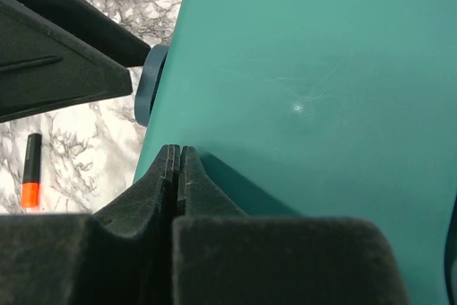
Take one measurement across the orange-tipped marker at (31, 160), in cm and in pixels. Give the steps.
Real span ~ 10.4 cm
Endpoints: (29, 207), (33, 134)
Apparent span = sqrt((33 - 29)**2 + (207 - 134)**2) = 73 px
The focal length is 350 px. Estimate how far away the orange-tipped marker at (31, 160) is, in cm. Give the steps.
Distance from the camera = focal length * real span / apparent span = 350 * 10.4 / 73 = 49.9 cm
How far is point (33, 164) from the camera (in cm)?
50.0
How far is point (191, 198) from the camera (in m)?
0.09
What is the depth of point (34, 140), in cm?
51.3
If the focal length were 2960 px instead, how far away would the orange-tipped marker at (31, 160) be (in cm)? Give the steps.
Distance from the camera = focal length * real span / apparent span = 2960 * 10.4 / 73 = 421.7 cm
